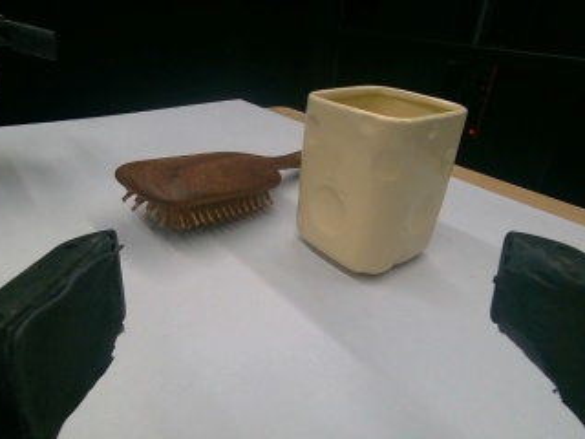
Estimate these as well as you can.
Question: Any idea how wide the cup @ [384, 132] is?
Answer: 9.6 centimeters.

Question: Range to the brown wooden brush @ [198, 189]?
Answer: 28.0 centimeters.

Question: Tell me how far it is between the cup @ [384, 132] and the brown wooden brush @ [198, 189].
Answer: 13.3 centimeters.

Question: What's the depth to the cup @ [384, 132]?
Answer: 21.6 centimeters.

